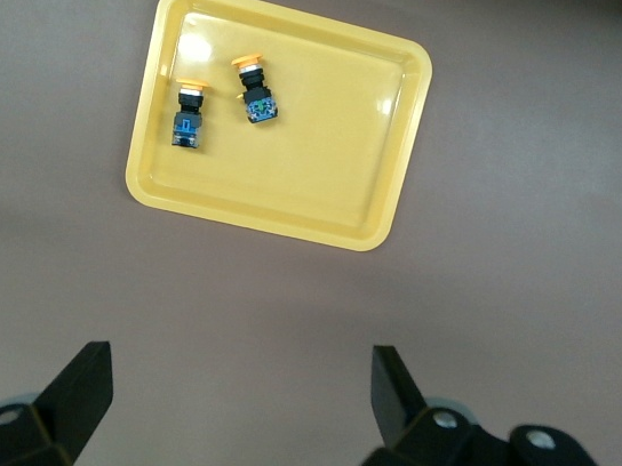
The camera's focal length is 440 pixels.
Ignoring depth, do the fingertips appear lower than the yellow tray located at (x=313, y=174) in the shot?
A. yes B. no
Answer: A. yes
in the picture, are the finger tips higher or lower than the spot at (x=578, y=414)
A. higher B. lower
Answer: A. higher
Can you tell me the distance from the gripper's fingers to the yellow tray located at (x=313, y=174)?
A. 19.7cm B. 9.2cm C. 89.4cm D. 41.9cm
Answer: D. 41.9cm
